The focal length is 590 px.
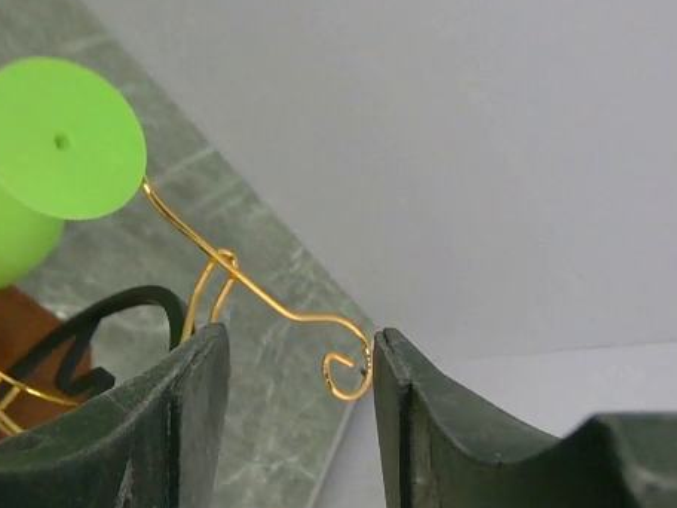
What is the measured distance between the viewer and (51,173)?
0.252m

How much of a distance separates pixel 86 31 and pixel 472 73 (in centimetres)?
37.0

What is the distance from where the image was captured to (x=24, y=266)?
34.5 cm

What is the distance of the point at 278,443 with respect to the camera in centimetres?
63.2

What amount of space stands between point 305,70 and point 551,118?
217 millimetres

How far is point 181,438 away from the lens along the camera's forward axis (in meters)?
0.097

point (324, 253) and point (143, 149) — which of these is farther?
point (324, 253)

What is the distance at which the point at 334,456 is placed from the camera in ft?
2.387

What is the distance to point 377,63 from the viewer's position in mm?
498

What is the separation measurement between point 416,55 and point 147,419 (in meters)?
0.445

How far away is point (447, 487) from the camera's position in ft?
0.244

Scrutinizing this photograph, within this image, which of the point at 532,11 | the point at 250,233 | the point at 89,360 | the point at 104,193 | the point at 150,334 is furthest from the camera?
the point at 250,233

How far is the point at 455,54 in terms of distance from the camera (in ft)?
1.522

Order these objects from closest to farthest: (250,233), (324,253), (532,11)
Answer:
(532,11) → (250,233) → (324,253)

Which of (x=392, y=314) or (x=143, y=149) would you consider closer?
(x=143, y=149)

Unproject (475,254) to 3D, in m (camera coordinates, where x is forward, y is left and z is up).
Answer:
(0.608, -0.142, -0.001)

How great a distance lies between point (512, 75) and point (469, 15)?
5.7cm

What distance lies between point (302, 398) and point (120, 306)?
1.105ft

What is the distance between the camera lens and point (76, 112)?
0.265 meters

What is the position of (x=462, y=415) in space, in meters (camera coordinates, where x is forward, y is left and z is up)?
(0.085, -0.018, -0.024)

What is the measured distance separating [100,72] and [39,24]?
64mm

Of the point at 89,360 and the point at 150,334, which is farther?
the point at 150,334

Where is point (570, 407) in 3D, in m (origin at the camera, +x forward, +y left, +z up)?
(0.588, -0.234, -0.155)
